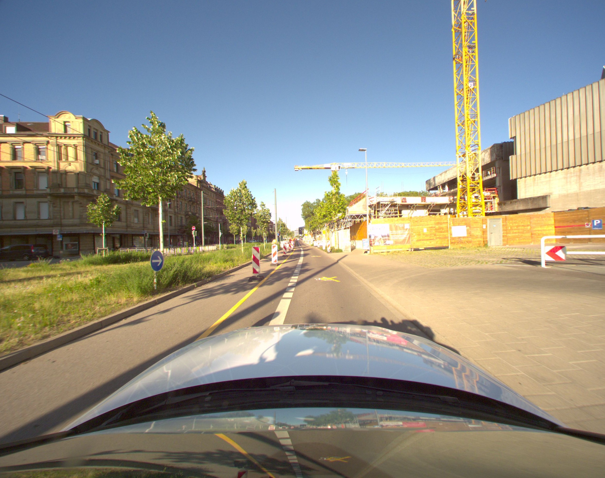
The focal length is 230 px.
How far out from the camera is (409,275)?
8.04m

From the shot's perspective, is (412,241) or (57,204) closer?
(412,241)

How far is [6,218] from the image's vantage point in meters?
30.1

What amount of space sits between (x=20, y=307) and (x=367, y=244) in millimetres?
17537

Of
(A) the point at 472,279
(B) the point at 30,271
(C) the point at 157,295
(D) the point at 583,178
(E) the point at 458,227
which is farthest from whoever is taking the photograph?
(D) the point at 583,178

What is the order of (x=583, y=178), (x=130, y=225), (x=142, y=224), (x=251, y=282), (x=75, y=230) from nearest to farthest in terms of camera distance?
(x=251, y=282)
(x=583, y=178)
(x=75, y=230)
(x=130, y=225)
(x=142, y=224)

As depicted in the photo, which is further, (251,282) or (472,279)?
(251,282)

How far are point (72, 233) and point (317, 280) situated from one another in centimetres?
3868

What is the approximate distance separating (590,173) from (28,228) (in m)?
70.0

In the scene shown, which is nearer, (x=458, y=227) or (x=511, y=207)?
(x=458, y=227)

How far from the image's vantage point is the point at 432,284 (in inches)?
252

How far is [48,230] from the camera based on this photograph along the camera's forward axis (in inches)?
1204

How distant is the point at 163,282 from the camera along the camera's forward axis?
6504 millimetres

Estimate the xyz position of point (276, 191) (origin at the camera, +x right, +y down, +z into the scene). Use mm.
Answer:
(-5128, -7543, 37743)

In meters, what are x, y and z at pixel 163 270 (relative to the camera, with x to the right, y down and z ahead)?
(-4.30, 0.96, 6.78)

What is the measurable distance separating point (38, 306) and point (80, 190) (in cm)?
3584

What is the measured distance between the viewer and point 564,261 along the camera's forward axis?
8.73 meters

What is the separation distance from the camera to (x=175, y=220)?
5334cm

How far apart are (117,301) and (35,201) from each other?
41107 mm

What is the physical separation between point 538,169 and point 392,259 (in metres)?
32.0

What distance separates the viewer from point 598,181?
2521 cm

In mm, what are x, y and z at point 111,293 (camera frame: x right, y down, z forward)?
(-5266, 1496, 6104)

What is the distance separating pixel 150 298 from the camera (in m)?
5.45
